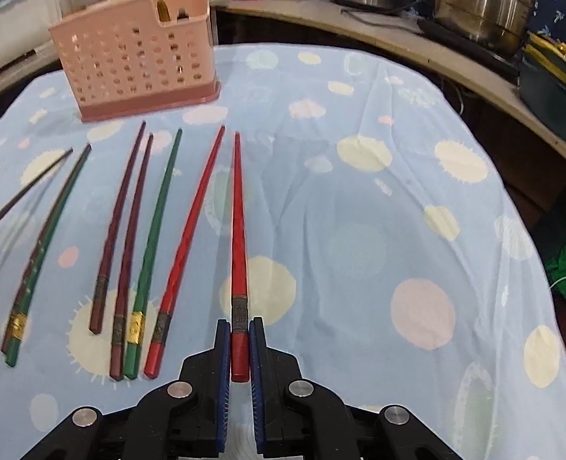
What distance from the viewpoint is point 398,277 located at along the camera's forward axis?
7.61 inches

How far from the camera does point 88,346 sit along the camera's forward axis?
0.15 meters

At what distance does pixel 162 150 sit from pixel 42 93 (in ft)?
1.24

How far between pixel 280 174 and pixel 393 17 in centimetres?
88.0

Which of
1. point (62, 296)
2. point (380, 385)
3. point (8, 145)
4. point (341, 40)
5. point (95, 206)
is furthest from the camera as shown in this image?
point (341, 40)

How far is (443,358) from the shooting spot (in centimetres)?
15.6

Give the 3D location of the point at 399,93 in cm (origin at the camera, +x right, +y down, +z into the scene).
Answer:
(15.8, -18.1, 35.9)

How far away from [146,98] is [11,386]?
1.074 ft

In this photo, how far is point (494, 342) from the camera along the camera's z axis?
160 millimetres

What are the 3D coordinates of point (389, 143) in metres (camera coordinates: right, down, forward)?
(0.106, -0.085, 0.283)

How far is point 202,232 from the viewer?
0.21 m

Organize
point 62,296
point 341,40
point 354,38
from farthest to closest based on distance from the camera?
point 341,40
point 354,38
point 62,296

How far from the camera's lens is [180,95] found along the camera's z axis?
0.33 m

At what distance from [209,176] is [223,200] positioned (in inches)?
1.24

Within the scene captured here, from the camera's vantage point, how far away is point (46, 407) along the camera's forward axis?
0.12 meters

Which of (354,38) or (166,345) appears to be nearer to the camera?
(166,345)

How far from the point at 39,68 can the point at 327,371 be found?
73.6 centimetres

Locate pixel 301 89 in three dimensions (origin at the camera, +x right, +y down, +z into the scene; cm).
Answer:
(2.7, -17.5, 35.8)

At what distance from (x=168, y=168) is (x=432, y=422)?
274mm

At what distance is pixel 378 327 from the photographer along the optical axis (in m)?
0.17

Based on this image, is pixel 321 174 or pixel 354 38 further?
pixel 354 38

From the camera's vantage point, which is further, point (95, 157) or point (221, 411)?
point (95, 157)

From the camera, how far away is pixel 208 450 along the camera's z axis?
0.05 m
